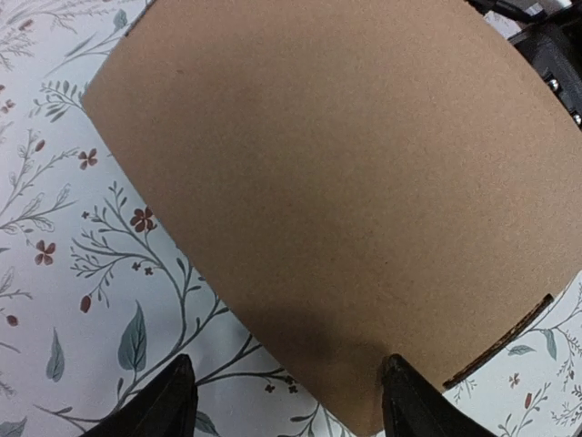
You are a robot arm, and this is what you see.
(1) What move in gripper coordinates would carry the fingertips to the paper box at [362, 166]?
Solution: 2.3 cm to the right, 6.1 cm up and 2.9 cm forward
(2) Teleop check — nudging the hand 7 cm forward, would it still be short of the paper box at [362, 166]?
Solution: no
